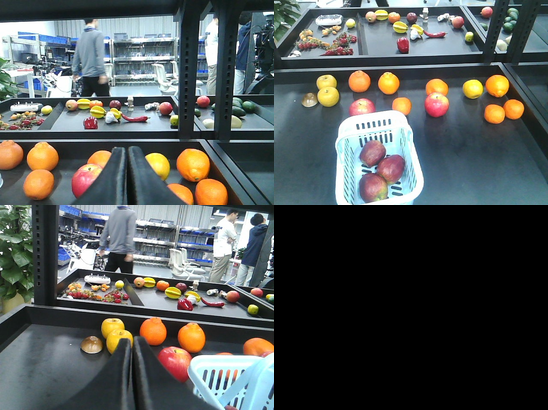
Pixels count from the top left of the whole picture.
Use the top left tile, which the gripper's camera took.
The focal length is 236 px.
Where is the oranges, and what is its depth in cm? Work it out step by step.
Pixel: (192, 165)
Opposite edges: (193, 148), (193, 181)
Apparent size = 181 - 148 = 33 px
True size: about 9.1 cm
Distance = focal length * true size / apparent size = 236 * 9.1 / 33 = 65.1 cm
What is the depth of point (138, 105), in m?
1.516
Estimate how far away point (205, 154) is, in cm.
67.7
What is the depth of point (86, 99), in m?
1.520
